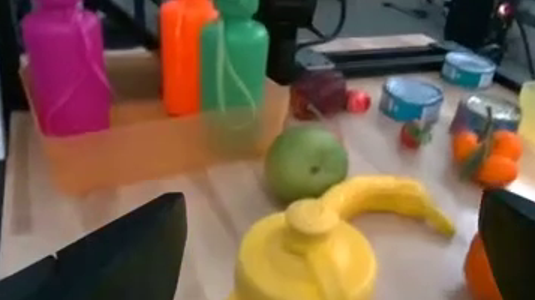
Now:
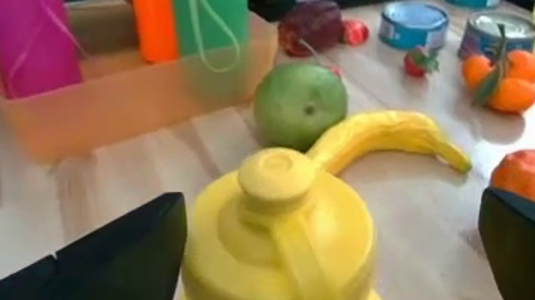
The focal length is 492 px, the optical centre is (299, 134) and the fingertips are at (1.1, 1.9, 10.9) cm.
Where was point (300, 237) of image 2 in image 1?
[327, 261]
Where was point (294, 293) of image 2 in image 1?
[321, 298]
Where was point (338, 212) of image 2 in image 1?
[351, 248]
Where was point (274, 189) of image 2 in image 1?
[311, 226]
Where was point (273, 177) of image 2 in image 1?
[310, 217]
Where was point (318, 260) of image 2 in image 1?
[338, 278]
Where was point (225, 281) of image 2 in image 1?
[272, 292]
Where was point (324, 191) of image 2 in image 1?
[342, 232]
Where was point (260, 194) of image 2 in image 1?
[300, 228]
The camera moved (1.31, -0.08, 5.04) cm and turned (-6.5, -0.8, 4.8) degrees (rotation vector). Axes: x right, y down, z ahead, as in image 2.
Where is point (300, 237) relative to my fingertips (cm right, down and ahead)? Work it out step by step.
In image 1: (327, 261)
Lens distortion: small
With the camera's turn undone = (327, 261) rotated by (6.5, 0.8, -4.8) degrees = (341, 200)
Shift in x = 341 − 300 = 41 px
Pixels from centre = 341 − 299 = 42 px
Depth = (focal length × move right − pixels from centre × move ahead) / shift = (492 × 1.31 − 42 × 5.04) / 41 = (644.52 − 211.68) / 41 = 432.84 / 41 = 10.6 cm
Right of the camera = (x − centre x) × depth / focal length = (300 − 299) × 10.6 / 492 = 0.0 cm
Down from the camera = (y − centre y) × depth / focal length = (237 − 134) × 10.6 / 492 = 2.2 cm
Offset = (right, down, depth) − fingertips = (0.0, 2.2, 10.6) − (1.1, 1.9, 10.9) = (-1.1, 0.3, -0.3) cm
Would the fingertips close on that exact spot? yes
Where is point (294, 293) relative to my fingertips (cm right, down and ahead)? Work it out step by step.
In image 1: (321, 298)
Lens distortion: small
With the camera's turn undone = (321, 298) rotated by (6.5, 0.8, -4.8) degrees = (338, 236)
Shift in y = 236 − 293 = -57 px
Pixels from centre = 236 − 134 = 102 px
Depth = (focal length × move down − pixels from centre × move ahead) / shift = (492 × (-0.08) − 102 × 5.04) / (-57) = (-39.36 − 514.08) / (-57) = -553.44 / (-57) = 9.7 cm
Right of the camera = (x − centre x) × depth / focal length = (294 − 299) × 9.7 / 492 = -0.1 cm
Down from the camera = (y − centre y) × depth / focal length = (293 − 134) × 9.7 / 492 = 3.1 cm
Offset = (right, down, depth) − fingertips = (-0.1, 3.1, 9.7) − (1.1, 1.9, 10.9) = (-1.2, 1.2, -1.2) cm
Would the fingertips close on that exact spot? yes
